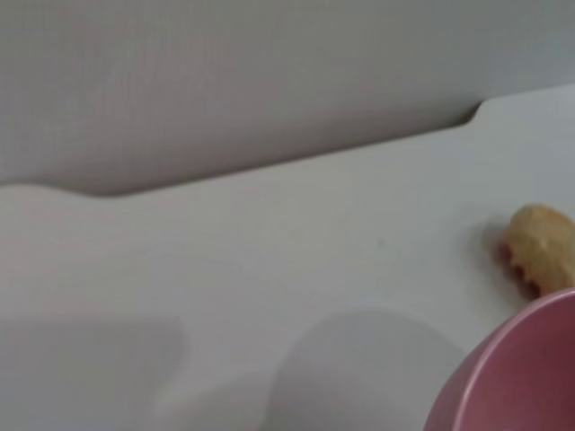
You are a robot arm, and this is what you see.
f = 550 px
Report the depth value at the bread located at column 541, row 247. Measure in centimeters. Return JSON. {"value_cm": 35.3}
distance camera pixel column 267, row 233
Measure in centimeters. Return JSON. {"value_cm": 34.4}
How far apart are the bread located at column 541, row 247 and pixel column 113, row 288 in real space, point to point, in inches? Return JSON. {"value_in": 10.4}
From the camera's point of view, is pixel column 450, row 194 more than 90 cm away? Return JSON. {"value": false}
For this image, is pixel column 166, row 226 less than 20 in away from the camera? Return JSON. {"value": true}
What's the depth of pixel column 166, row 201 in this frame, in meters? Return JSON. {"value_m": 0.338}
